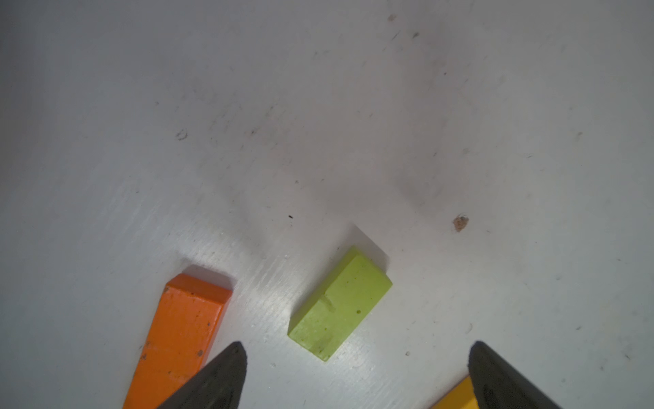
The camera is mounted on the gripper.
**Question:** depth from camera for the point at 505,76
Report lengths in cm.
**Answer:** 13.9 cm

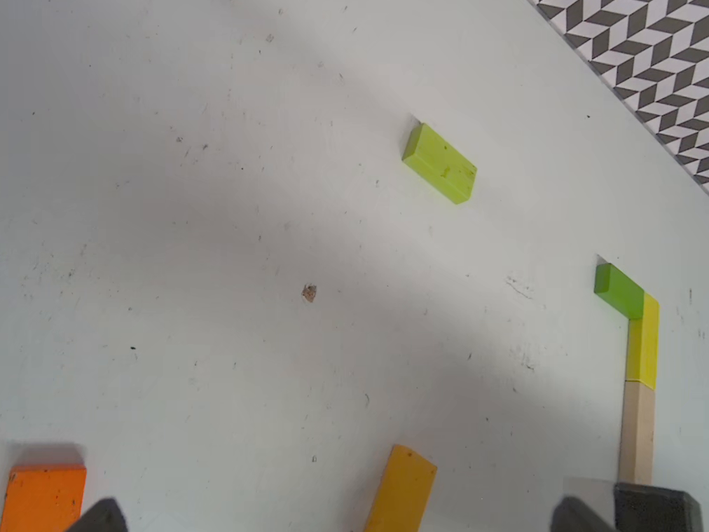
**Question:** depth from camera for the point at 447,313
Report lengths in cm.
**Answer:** 36.7 cm

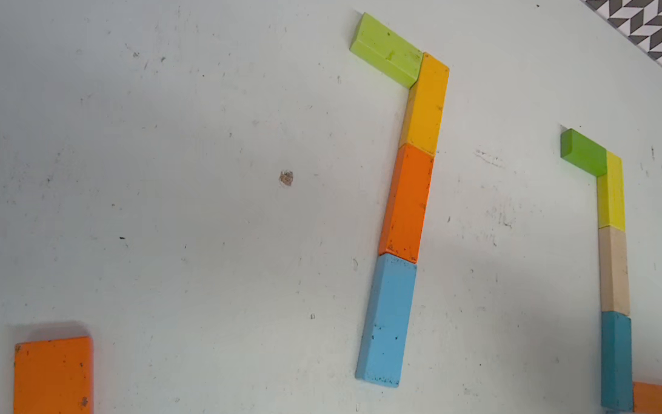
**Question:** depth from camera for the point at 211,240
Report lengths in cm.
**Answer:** 26.7 cm

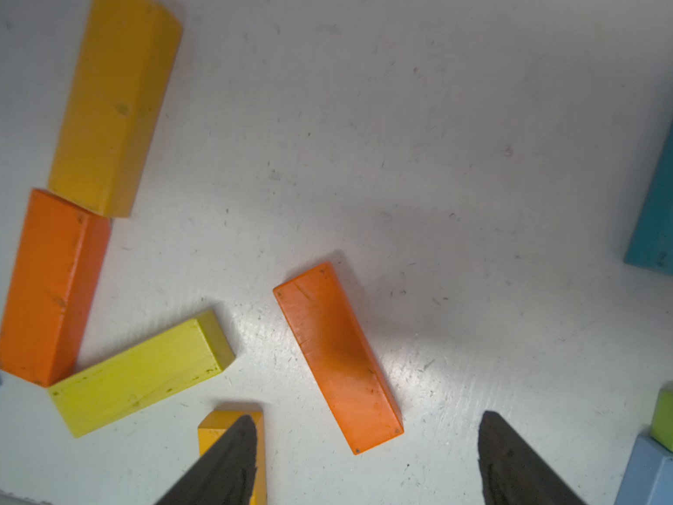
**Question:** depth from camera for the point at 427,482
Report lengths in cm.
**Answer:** 15.2 cm

